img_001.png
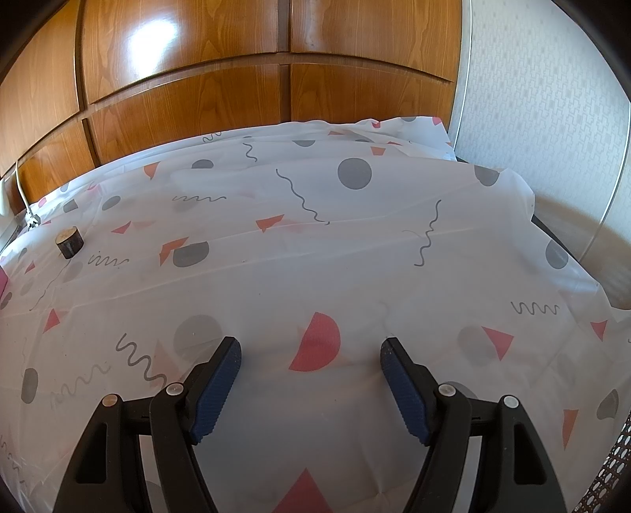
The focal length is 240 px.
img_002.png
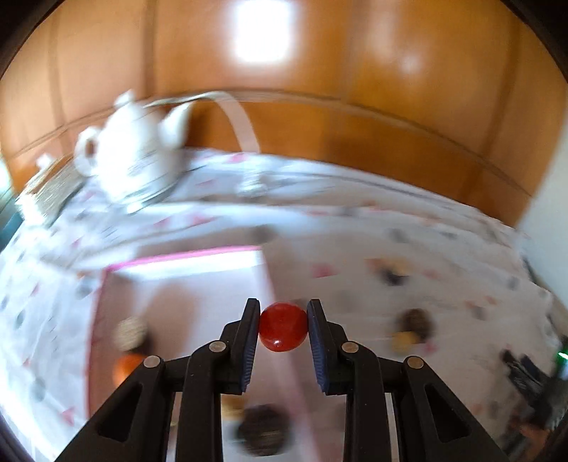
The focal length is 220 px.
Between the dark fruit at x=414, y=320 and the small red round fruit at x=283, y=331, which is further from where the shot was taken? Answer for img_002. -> The dark fruit
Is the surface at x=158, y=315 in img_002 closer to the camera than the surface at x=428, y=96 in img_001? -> Yes
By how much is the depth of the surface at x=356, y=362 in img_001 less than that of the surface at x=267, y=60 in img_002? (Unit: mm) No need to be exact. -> 157 mm
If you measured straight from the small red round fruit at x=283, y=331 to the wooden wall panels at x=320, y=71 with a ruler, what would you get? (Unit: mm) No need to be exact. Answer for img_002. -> 395 mm
